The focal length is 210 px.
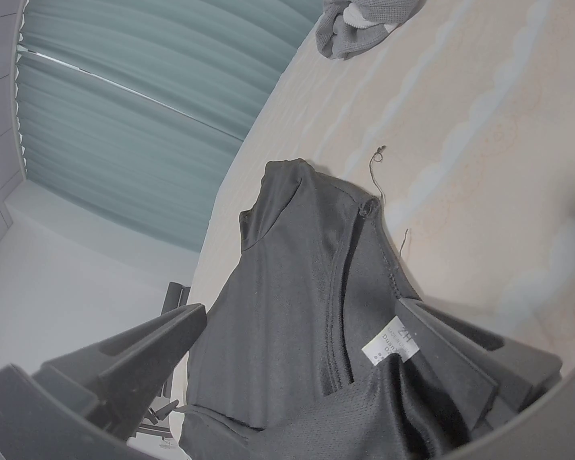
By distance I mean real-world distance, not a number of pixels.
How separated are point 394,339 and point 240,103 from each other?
5.141ft

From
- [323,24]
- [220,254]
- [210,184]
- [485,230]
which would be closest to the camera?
[485,230]

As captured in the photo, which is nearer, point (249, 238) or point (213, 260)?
point (249, 238)

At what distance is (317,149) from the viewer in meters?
0.244

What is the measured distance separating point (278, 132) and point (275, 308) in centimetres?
40.2

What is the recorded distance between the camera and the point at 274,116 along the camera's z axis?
59.4 centimetres

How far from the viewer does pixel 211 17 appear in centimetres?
84.1

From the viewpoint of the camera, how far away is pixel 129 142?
1.410 meters

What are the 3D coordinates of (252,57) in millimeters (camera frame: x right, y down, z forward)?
(-239, -1099, 1058)

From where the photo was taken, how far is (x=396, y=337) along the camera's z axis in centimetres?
9.1

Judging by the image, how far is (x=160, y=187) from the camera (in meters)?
1.778

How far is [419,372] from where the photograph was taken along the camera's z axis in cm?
6.9

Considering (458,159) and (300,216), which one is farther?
(300,216)

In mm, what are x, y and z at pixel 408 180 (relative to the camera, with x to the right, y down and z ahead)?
(76, -29, 115)

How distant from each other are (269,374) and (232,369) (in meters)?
0.110

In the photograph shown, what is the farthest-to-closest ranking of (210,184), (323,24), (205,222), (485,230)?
(205,222), (210,184), (323,24), (485,230)

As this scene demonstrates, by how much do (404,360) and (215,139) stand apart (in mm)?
1707

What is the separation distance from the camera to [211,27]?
888 millimetres

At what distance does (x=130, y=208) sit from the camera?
1893 millimetres

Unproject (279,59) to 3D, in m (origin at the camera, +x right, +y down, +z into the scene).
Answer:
(-0.064, -1.094, 1.079)

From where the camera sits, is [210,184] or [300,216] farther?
[210,184]

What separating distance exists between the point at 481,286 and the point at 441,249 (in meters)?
0.026

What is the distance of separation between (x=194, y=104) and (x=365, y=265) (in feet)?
5.332
